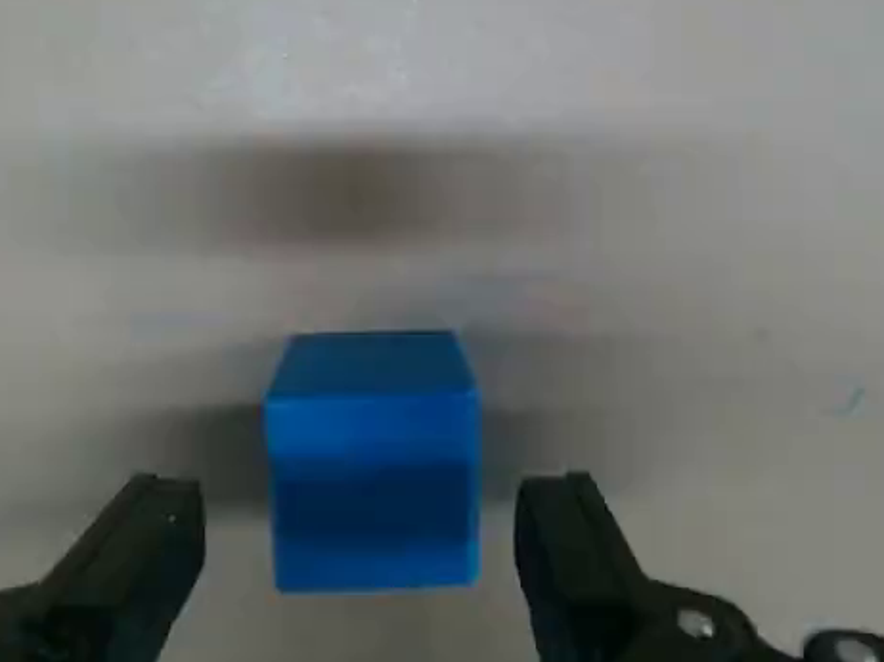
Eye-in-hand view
Prompt: narrower than 90 mm, the blue block at [374, 454]? Write 1 for yes and 0 for no.
Response: 1

Prompt: Tell me how far into the scene the blue block at [374, 454] sits, measured from the camera.
Response: 165 mm

